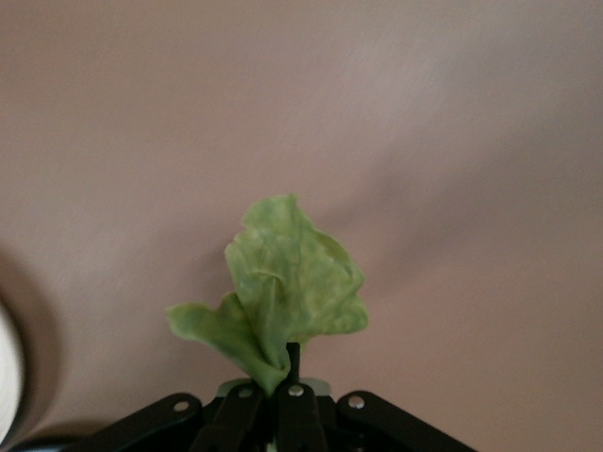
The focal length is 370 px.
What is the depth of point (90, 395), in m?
0.293
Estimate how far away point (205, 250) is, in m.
0.278
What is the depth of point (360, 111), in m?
0.265
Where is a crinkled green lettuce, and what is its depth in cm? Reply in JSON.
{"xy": [298, 282], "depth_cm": 14.0}
